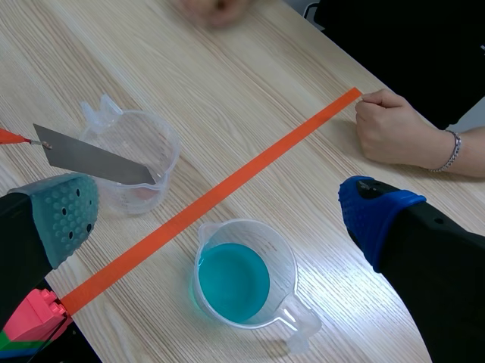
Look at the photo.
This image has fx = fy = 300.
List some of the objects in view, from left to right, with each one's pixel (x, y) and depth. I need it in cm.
pink toy block: [39, 314], 25.3 cm
orange tape strip: [77, 299], 29.6 cm
clear plastic measuring cup: [147, 139], 39.0 cm
clear plastic measuring cup: [283, 304], 31.0 cm
black chair: [434, 59], 51.4 cm
silver bracelet: [457, 138], 42.2 cm

